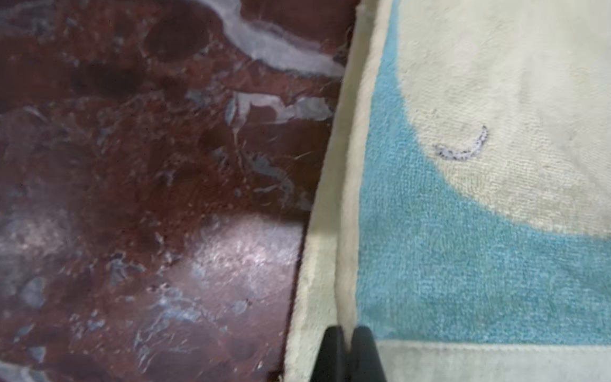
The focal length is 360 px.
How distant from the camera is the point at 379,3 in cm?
12.0

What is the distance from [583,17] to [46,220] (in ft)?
0.709

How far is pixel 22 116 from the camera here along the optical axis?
0.334ft

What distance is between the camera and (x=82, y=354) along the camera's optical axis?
128mm

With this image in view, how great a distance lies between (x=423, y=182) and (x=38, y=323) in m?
0.133

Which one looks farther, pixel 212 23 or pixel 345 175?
pixel 345 175

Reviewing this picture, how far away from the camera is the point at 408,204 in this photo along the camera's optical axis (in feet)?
0.462

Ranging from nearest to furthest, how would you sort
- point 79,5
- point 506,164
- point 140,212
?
point 79,5 → point 140,212 → point 506,164

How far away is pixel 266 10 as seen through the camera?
0.363 ft

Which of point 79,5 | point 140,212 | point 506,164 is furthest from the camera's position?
point 506,164

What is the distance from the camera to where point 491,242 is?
14.6 centimetres

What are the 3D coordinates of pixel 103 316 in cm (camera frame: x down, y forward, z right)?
(3.6, 12.6, -6.2)

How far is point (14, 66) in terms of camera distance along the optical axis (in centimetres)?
9.7

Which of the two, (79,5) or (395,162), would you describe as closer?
(79,5)

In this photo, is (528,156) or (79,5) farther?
(528,156)

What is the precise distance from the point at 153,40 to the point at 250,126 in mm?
36

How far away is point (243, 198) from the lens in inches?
5.07

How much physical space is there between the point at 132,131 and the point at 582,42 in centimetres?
18.7

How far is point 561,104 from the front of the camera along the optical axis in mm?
147

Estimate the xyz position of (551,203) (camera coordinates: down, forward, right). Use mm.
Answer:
(6, 154, 115)

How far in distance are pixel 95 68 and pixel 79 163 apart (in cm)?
2.6

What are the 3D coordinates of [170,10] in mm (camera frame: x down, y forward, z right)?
(-49, 103, -38)
